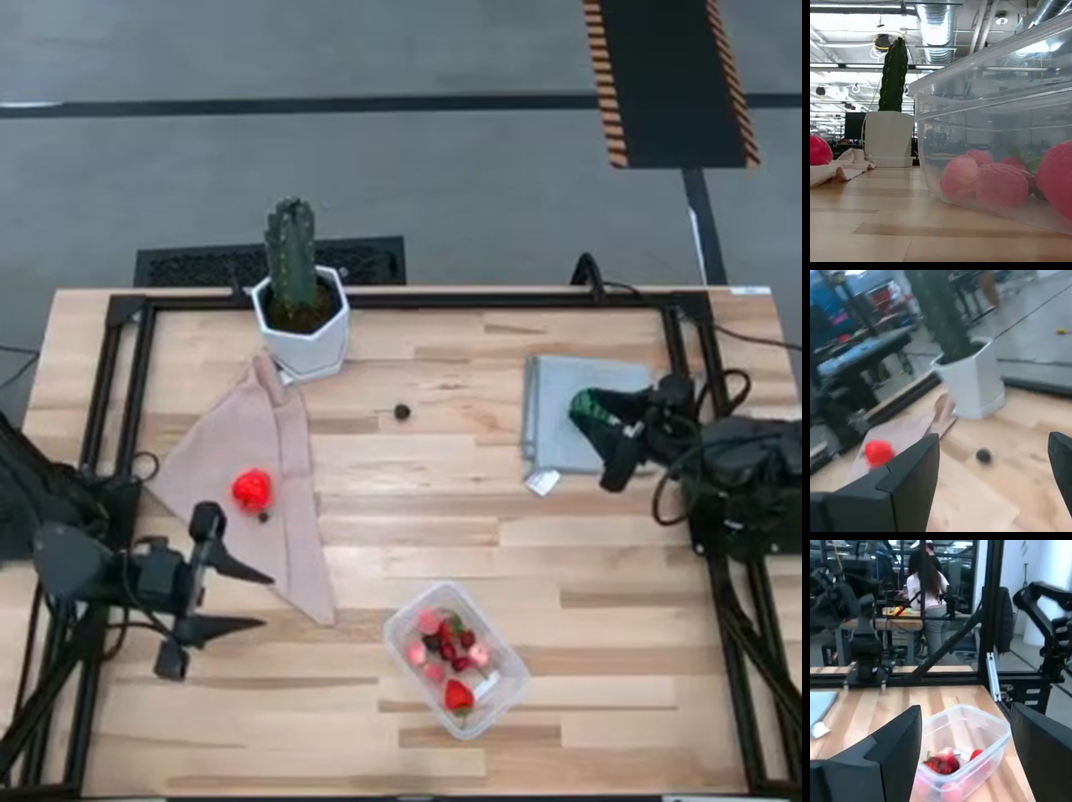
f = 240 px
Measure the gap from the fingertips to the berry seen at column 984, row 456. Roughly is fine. 31 centimetres
